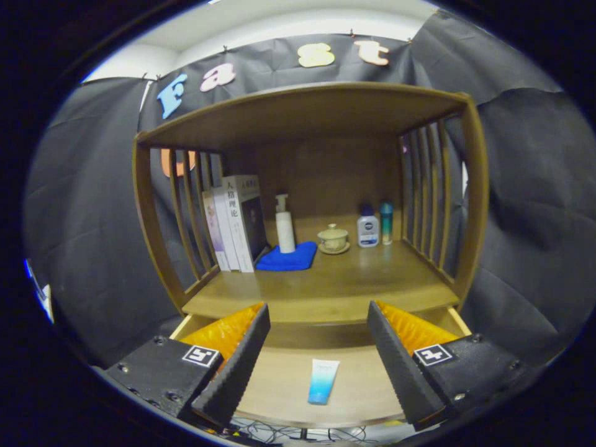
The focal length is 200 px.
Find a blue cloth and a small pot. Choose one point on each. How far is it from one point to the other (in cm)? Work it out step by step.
Blue cloth: at (279, 261), depth ≈ 48.6 cm
Small pot: at (333, 236), depth ≈ 52.3 cm
Gap across the image ≈ 15.5 cm
Depth gap = 52.3 - 48.6 = 3.7 cm
Distance = sqrt(gap across the image^2 + depth gap^2) = sqrt(15.5^2 + 3.7^2) = 15.9 cm
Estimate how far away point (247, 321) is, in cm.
11.1
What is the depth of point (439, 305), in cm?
27.2
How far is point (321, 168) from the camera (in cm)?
54.9
